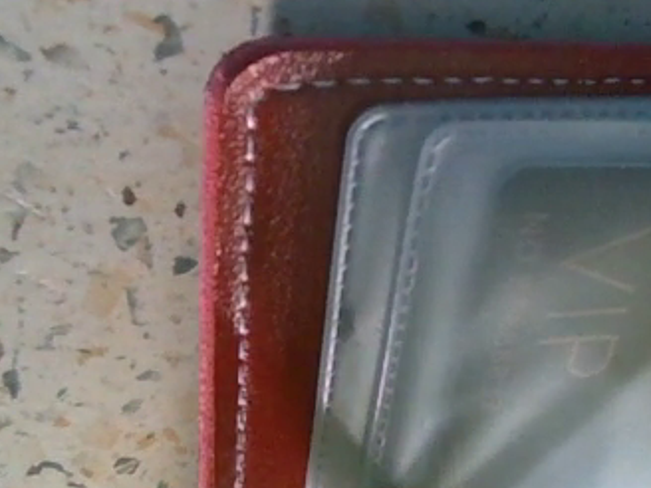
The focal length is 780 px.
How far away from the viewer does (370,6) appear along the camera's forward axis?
7.0 cm

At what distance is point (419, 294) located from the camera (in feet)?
0.253

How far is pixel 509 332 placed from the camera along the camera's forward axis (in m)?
0.082

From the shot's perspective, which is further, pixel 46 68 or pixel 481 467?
pixel 481 467

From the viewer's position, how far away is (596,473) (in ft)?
0.319

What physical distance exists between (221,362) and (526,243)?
0.033 metres

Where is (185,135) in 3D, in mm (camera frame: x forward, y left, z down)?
(70, 12, -10)

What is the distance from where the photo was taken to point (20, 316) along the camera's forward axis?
7.2 centimetres

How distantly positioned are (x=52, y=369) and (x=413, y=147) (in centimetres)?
4.0

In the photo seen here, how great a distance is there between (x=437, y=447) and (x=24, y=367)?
4.5cm

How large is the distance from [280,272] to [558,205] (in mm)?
28

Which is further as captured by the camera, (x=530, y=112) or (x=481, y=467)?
(x=481, y=467)

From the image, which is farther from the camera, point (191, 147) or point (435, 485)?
point (435, 485)

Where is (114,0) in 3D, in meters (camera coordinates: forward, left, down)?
(0.062, 0.017, -0.019)

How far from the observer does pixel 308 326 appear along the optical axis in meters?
0.077

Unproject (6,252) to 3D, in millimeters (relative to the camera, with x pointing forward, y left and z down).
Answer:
(69, 27, 1)

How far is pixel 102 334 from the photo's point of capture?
0.075m

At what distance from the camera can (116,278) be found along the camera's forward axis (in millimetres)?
73

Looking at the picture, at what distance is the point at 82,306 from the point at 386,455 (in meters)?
0.037

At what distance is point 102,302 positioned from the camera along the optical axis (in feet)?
0.242
